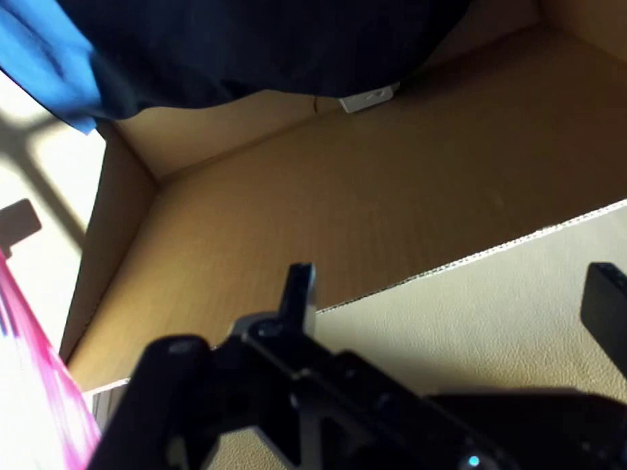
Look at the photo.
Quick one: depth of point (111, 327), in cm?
32.1 cm.
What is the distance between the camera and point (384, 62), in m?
0.380 m.
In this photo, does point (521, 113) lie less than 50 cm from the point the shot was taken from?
Yes.
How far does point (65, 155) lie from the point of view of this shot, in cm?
38.5 cm.
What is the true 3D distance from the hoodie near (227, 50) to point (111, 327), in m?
0.207 m.
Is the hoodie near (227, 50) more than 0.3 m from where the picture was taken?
Yes.
